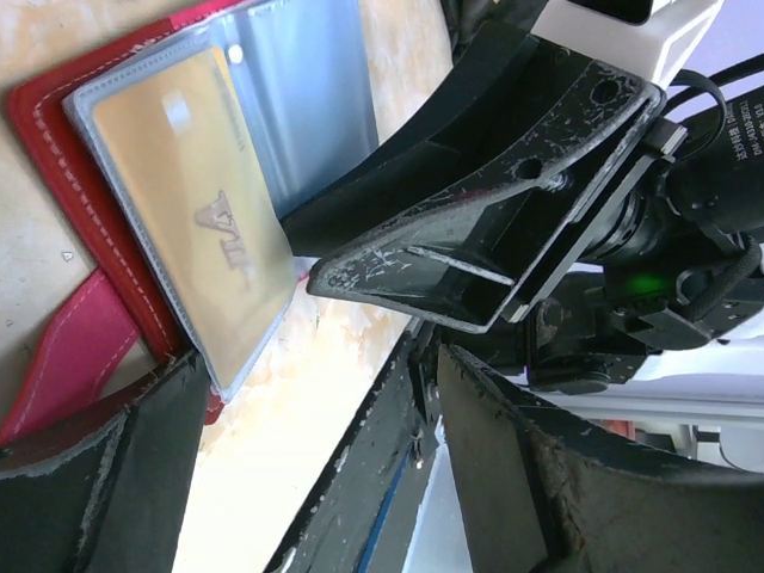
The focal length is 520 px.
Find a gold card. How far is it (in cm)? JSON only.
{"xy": [171, 128], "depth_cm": 12.8}
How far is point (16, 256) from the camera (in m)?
0.10
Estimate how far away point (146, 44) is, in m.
0.13
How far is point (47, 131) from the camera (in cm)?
10.6
